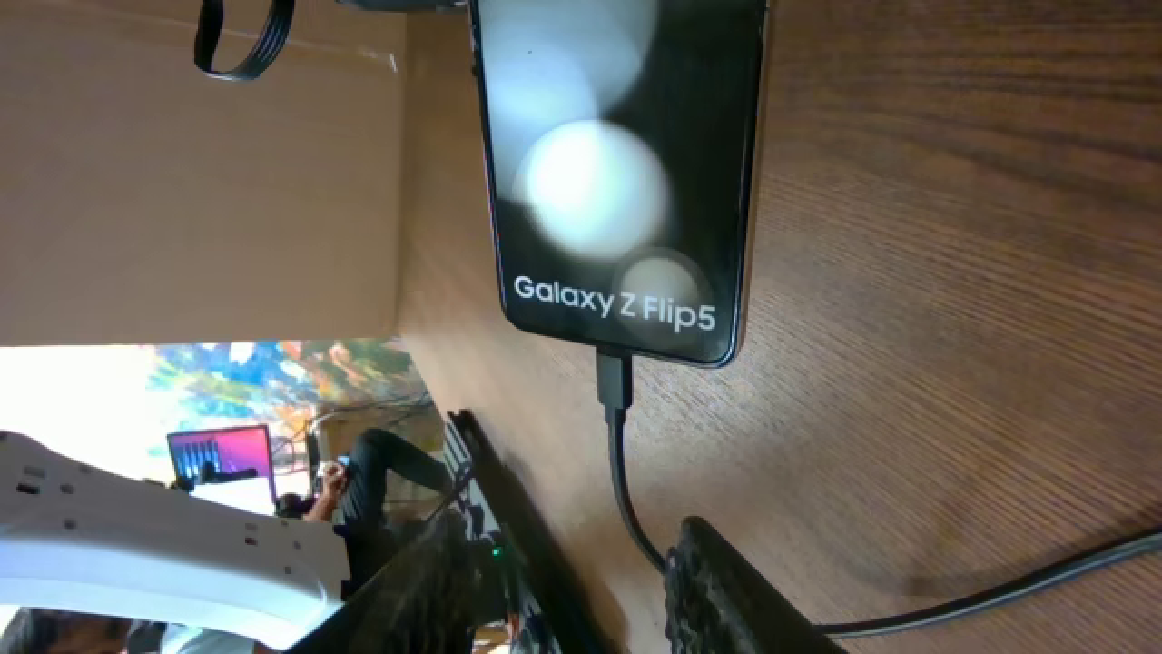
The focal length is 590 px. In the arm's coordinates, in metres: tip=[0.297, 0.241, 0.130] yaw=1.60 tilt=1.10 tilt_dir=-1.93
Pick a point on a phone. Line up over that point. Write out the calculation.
Phone: at (620, 80)
Where the gripper would land: (1023, 432)
Offset right in the image ≈ -0.036 m
Offset up in the image ≈ 0.087 m
Image right, in the arm's axes = (cos(yaw), sin(yaw)) = (cos(1.60), sin(1.60)) = (-0.029, 1.000)
Image up, in the arm's axes = (-sin(yaw), cos(yaw)) = (-1.000, -0.029)
Move = offset right × image right + offset up × image up = -0.036 × (-0.029, 1.000) + 0.087 × (-1.000, -0.029) = (-0.086, -0.039) m
New position = tip + move = (0.297, 0.241) + (-0.086, -0.039) = (0.211, 0.202) m
Length of the move = √((-0.086)² + (-0.039)²) = 0.094 m
Already lined up (within 0.02 m)? 0.094 ≥ 0.02, so no
